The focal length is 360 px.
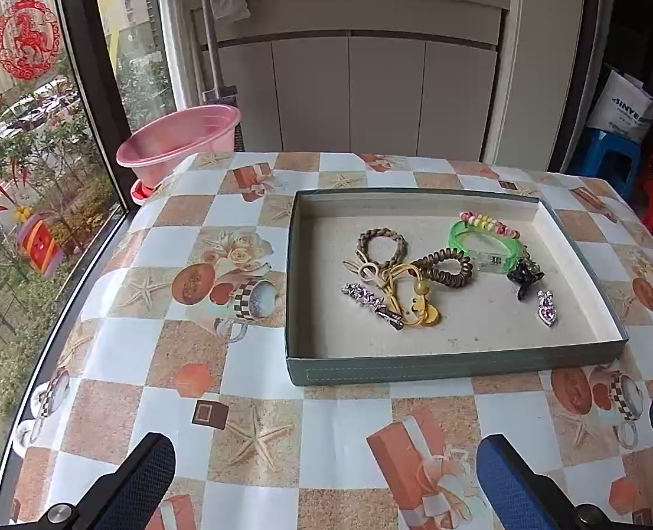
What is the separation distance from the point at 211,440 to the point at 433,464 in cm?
15.2

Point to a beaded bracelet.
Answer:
[489, 223]

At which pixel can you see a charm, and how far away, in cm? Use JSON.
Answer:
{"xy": [430, 314], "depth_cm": 28.8}

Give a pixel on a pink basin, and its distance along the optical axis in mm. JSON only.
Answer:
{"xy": [180, 138], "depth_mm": 1136}

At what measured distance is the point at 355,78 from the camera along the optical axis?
1.313 metres

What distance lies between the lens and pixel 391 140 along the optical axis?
4.899 ft

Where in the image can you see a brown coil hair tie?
(449, 270)

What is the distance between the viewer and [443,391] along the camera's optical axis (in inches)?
9.69

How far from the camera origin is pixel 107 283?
13.04 inches

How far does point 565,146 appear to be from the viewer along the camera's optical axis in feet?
4.111

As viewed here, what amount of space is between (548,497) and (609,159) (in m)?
1.866

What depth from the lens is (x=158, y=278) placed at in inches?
13.03

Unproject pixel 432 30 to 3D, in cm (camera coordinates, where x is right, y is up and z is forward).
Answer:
(38.7, 90.9, 113.2)

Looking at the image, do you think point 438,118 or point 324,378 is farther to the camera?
point 438,118

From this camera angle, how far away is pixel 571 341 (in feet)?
0.887

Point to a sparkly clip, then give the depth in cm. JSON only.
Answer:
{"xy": [372, 303], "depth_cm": 30.0}

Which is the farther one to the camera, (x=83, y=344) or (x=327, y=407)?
(x=83, y=344)

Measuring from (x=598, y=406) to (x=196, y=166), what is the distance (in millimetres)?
559

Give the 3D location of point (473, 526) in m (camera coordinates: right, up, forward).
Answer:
(0.095, -0.159, 0.171)

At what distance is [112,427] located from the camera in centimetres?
21.8

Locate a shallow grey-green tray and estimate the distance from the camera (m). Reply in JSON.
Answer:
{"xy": [450, 368], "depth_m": 0.241}

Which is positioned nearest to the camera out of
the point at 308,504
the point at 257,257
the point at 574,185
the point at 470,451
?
the point at 308,504

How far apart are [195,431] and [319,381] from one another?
0.097 m
